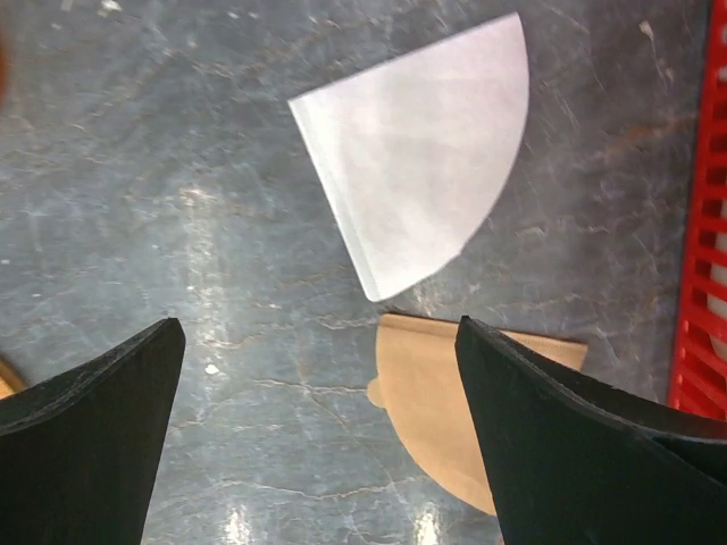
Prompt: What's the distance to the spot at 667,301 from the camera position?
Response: The distance between the lens and the spot at 667,301 is 0.275 meters.

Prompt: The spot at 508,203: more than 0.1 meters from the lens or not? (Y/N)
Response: Y

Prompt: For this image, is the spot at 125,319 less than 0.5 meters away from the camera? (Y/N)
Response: Y

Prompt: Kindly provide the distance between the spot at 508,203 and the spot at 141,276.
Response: The 3D distance between the spot at 508,203 and the spot at 141,276 comes to 0.207 meters.

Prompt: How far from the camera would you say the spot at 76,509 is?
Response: Seen from the camera, the spot at 76,509 lies at a depth of 0.082 meters.

